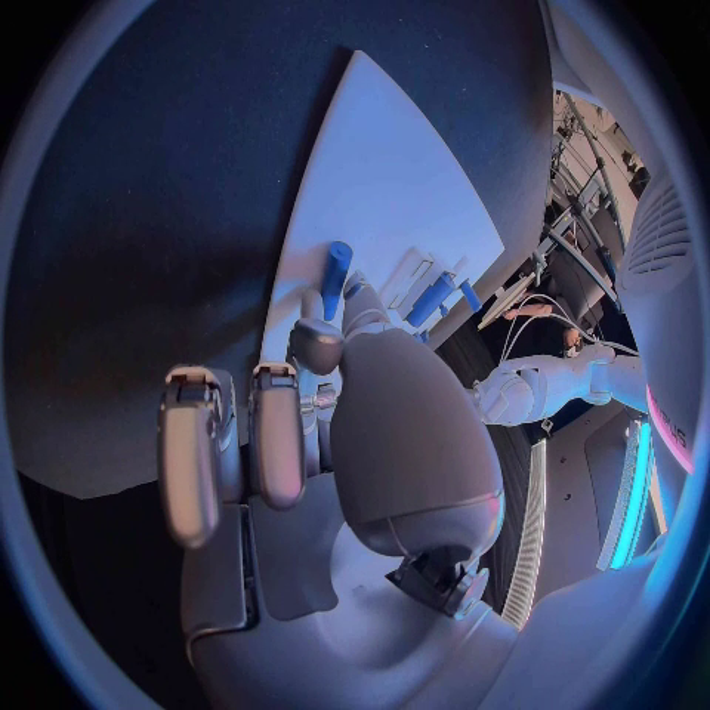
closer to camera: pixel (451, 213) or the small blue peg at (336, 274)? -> The small blue peg at (336, 274).
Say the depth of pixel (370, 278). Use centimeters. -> 16.0 cm.
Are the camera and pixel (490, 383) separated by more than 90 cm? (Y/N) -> N.
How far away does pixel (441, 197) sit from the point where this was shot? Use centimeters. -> 12.4 cm.
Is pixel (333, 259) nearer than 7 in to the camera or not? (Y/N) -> Y.
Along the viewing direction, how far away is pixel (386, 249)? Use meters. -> 0.141 m.
